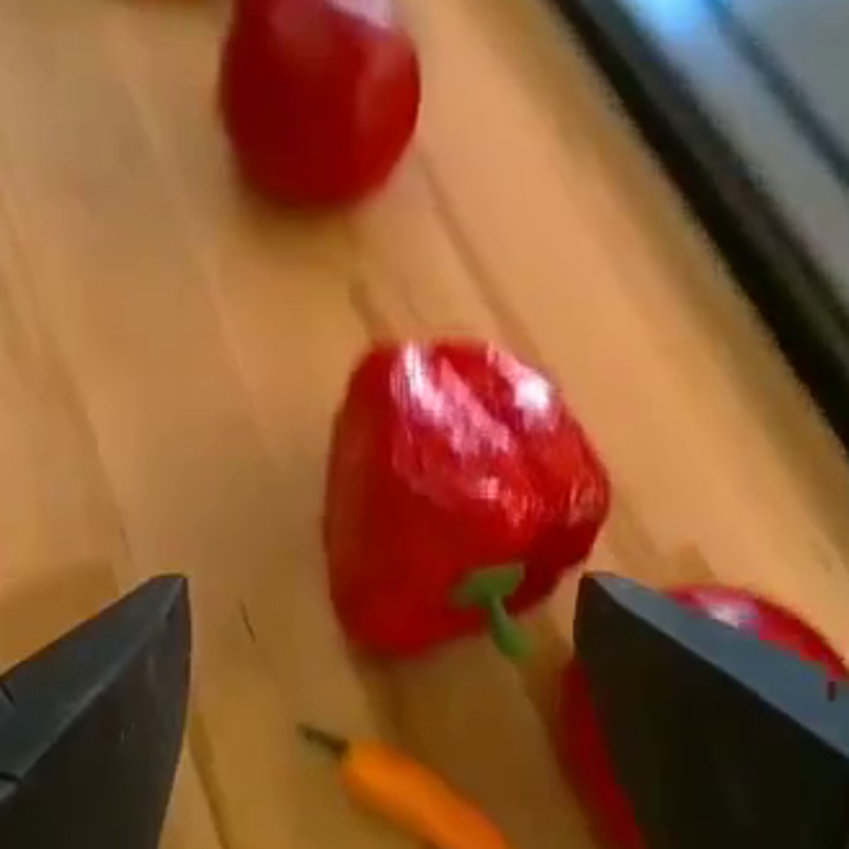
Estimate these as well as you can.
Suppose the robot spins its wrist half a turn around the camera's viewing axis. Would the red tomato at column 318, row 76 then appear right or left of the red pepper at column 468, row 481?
Right
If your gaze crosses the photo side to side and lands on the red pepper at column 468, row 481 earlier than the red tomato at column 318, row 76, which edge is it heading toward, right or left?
Left
